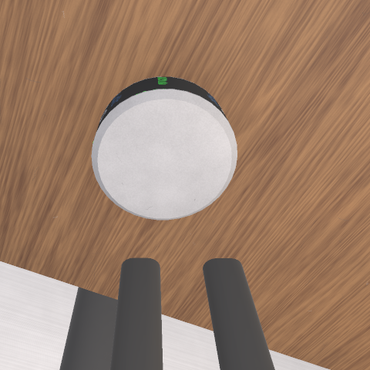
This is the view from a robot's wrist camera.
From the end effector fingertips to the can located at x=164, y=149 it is 8.7 centimetres.
